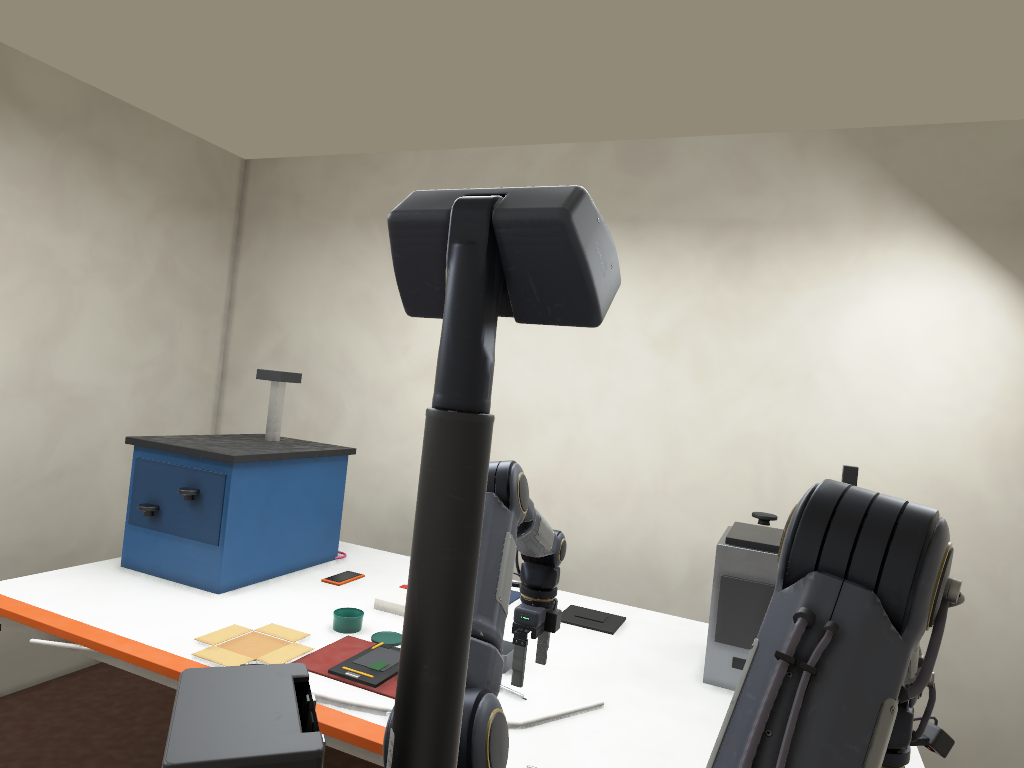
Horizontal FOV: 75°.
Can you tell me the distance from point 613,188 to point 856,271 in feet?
3.47

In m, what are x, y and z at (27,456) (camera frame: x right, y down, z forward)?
(-2.088, 0.312, 2.892)

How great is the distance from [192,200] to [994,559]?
3921 mm

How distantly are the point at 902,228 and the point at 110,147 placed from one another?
3.42 m

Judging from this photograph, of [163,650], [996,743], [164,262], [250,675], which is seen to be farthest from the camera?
[164,262]

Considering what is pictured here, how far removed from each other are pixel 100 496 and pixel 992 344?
151.37 inches

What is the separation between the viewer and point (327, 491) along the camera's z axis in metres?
2.57

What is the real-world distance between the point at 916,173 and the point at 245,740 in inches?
113.76

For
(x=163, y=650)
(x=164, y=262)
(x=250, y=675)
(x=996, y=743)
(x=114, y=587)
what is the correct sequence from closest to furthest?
(x=250, y=675)
(x=163, y=650)
(x=114, y=587)
(x=996, y=743)
(x=164, y=262)

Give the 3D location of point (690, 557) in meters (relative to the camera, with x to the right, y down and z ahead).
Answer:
(0.737, 0.717, 2.772)

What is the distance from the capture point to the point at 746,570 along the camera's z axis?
179.9 cm

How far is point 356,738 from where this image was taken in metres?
1.33

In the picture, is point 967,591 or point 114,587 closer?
point 114,587

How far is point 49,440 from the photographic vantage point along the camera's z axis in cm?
297.2

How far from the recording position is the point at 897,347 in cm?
252.3

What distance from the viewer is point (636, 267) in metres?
2.92

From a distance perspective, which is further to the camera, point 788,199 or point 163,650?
point 788,199

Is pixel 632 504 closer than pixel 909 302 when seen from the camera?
No

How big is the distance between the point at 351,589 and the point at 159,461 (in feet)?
2.53

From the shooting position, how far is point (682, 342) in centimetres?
283.2

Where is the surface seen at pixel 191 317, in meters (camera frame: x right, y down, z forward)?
(-1.720, -0.357, 3.601)

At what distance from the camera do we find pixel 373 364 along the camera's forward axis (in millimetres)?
3426

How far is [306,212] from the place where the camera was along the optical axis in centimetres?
364.6
